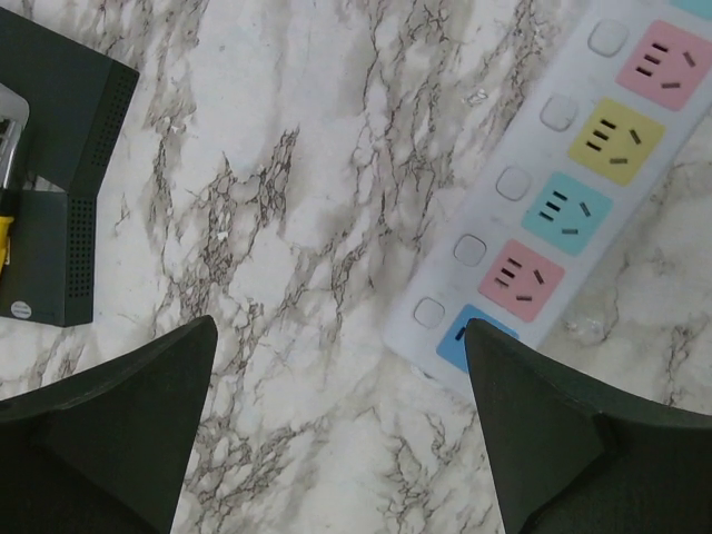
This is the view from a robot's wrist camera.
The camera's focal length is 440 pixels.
Q: If detections are sorted by top-left-origin y in ascending order, which comes first, the white power strip or the pink plug block at pixel x=523, y=278?
(a) the white power strip
(b) the pink plug block
A: a
Q: Were the photo reflected across its vertical midline, where would the white power strip end up, left or right?
(a) right
(b) left
A: b
Q: Would the white power strip get closer to the centre if the camera's view shifted right?
(a) no
(b) yes
A: b
